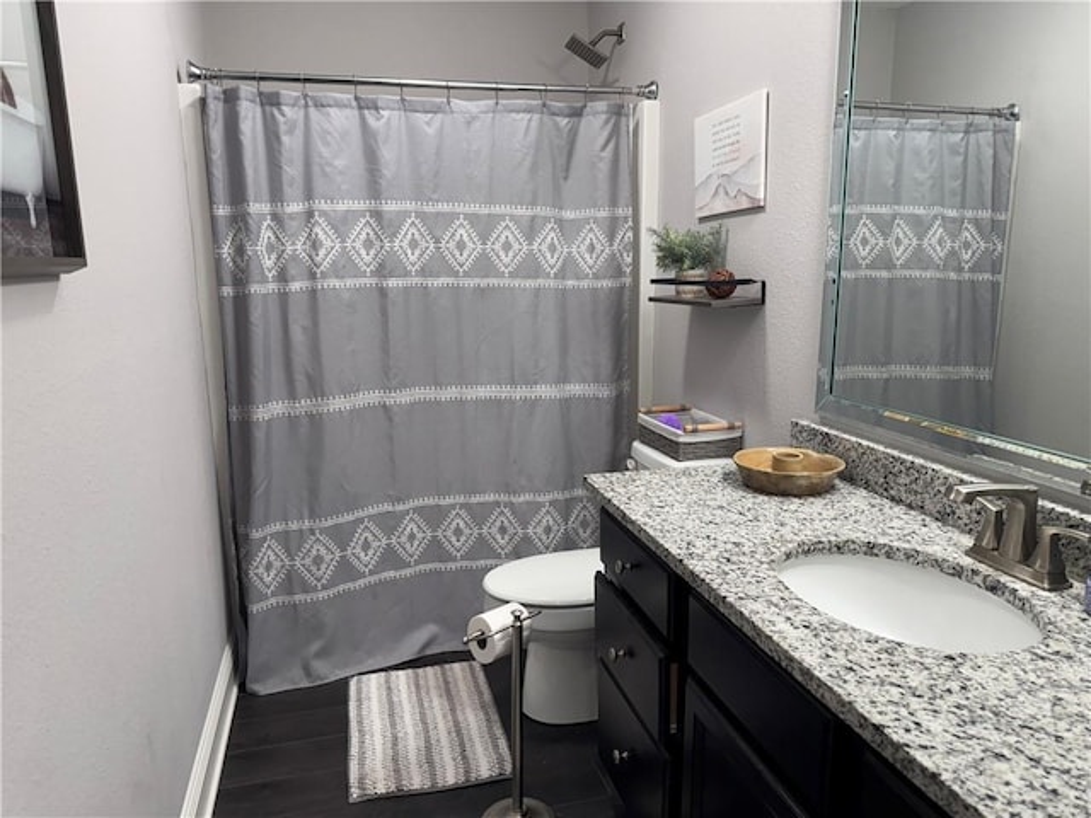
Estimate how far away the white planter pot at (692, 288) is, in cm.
201.0
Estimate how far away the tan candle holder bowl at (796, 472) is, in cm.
153.8
